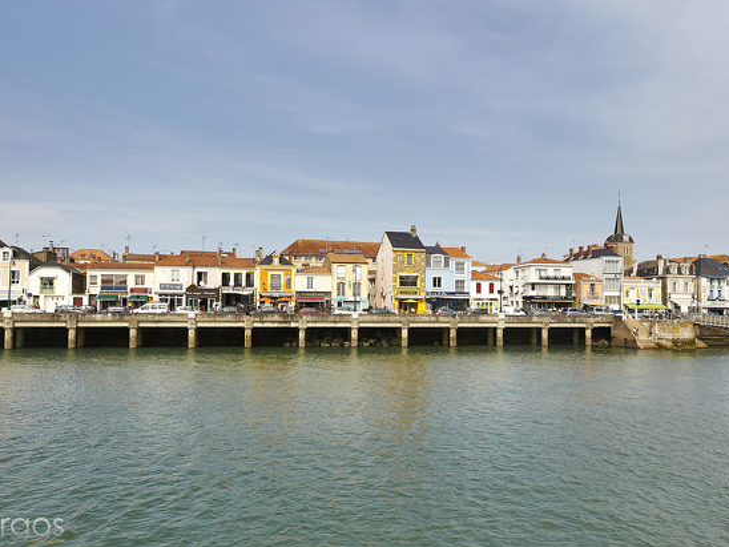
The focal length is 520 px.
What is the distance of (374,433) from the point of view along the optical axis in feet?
72.6

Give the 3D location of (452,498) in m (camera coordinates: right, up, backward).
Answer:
(2.66, -6.74, -15.42)

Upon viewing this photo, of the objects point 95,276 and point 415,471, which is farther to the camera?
point 95,276

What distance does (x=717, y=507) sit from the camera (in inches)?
569

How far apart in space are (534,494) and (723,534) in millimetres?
4870

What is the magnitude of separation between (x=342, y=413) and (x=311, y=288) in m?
47.2

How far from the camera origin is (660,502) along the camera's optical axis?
14.8 meters

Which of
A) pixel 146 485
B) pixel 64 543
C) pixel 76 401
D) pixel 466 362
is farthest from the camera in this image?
pixel 466 362

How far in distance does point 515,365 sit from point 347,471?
28.4 metres

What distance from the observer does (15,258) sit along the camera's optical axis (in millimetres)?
68231

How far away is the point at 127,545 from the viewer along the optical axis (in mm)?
12786

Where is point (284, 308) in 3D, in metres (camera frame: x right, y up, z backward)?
(-10.59, -4.69, -70.25)

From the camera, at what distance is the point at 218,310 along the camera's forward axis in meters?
61.8

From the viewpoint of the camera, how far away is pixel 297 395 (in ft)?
96.8

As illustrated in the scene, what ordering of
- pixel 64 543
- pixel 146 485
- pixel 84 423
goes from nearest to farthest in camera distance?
pixel 64 543, pixel 146 485, pixel 84 423

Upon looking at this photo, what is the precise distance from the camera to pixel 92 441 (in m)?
20.9

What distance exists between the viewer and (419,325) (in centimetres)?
5470

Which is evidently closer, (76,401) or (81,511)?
(81,511)

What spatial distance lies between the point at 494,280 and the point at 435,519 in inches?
2627

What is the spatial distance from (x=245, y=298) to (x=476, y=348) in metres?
33.7

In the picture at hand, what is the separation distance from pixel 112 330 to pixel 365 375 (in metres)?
31.7

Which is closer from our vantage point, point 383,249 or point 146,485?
point 146,485

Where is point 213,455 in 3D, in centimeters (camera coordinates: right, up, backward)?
(-542, -660, -1908)
